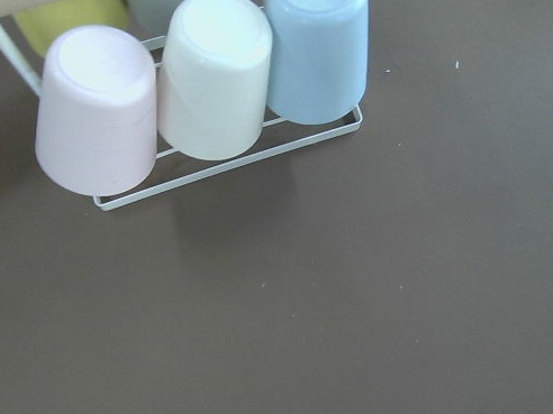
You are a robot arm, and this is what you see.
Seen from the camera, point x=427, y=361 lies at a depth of 0.40m.
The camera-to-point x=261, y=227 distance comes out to 0.43m.
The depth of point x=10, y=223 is 0.42m.
